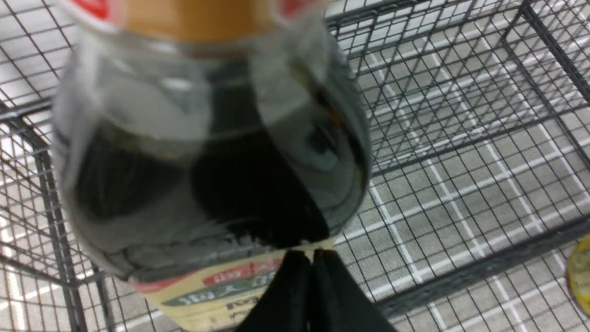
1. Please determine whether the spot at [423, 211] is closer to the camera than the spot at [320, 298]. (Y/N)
N
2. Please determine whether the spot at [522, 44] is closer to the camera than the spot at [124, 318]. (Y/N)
N
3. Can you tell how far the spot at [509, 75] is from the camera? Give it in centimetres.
37.0 cm
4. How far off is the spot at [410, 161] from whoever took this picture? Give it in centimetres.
33.6 cm
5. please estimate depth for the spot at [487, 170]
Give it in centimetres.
33.6 cm
